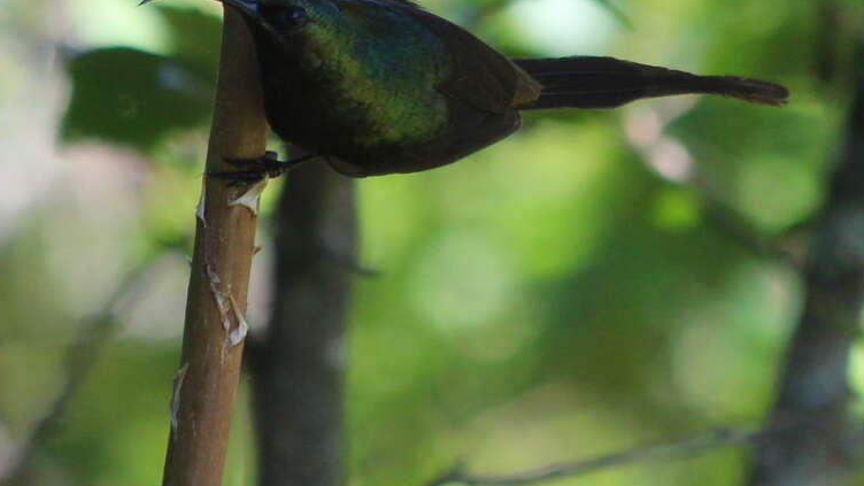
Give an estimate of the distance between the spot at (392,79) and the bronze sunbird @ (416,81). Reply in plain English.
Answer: Close to 12 millimeters.
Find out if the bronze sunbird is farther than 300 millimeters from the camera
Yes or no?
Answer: Yes
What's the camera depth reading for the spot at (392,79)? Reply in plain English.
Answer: Approximately 698 millimeters.
